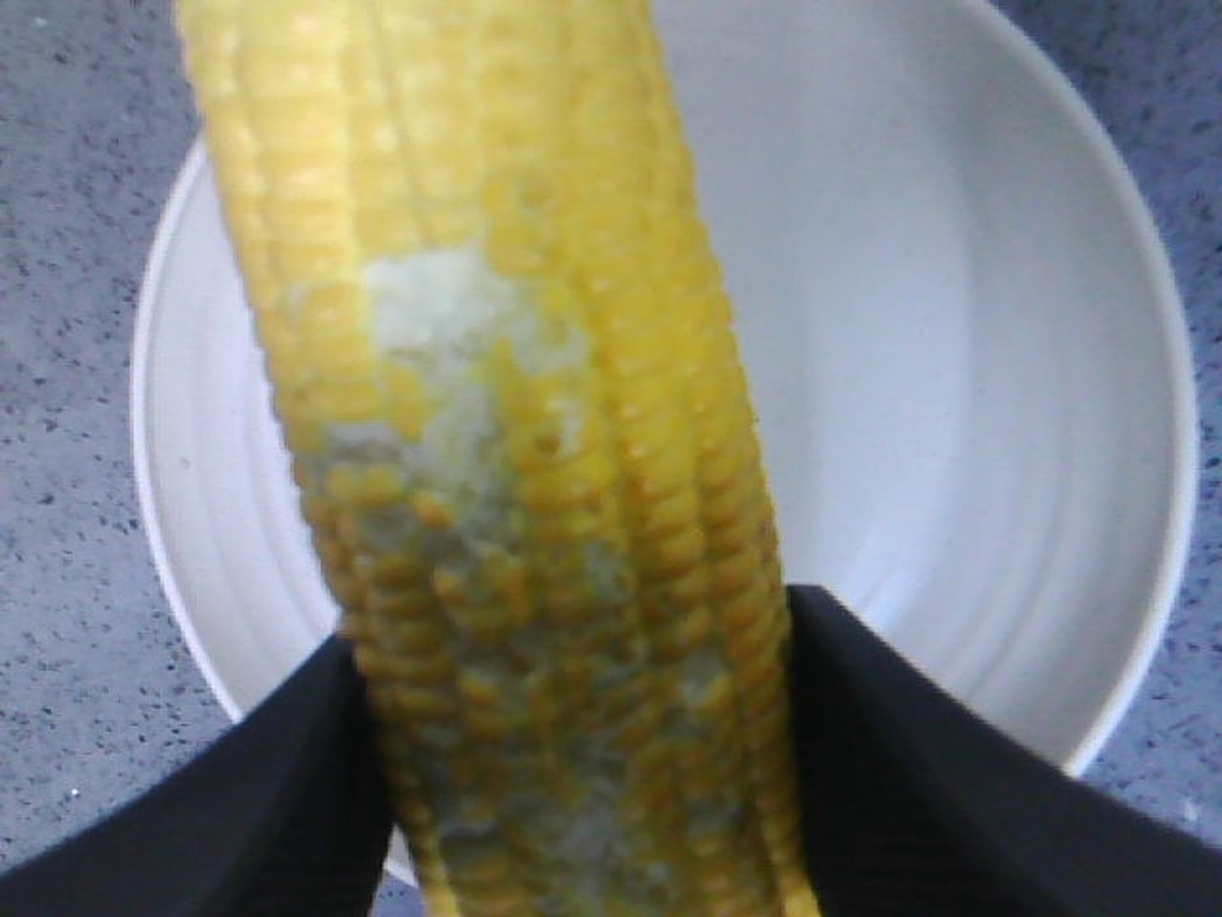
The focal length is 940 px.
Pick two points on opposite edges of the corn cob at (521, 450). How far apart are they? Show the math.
Actual size ≈ 4.6 cm
Edge pixels: (302, 507), (746, 393)
Apparent size = √((746 - 302)² + (507 - 393)²) = 458 px
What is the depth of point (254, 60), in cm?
8.3
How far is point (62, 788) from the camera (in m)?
0.246
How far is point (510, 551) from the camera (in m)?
0.089
